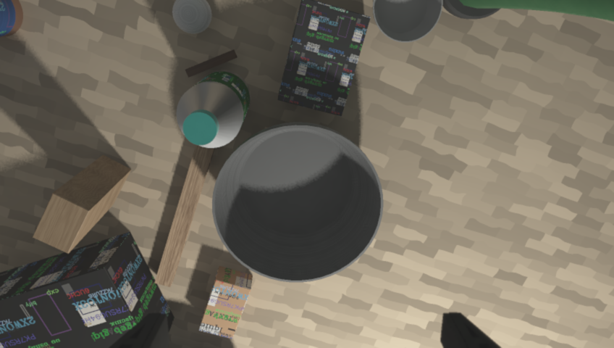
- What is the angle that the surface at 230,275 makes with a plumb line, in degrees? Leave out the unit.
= 0
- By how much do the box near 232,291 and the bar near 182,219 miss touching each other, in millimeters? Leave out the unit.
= 55
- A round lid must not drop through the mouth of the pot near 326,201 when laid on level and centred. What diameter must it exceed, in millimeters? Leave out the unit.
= 194
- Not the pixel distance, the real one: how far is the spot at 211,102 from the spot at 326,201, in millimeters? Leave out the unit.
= 243
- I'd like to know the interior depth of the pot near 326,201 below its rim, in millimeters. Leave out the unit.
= 78
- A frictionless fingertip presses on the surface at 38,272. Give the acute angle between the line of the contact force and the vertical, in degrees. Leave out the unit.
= 90
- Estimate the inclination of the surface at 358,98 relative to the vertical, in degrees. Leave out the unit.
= 90
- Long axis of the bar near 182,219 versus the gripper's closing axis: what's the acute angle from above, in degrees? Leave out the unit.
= 70
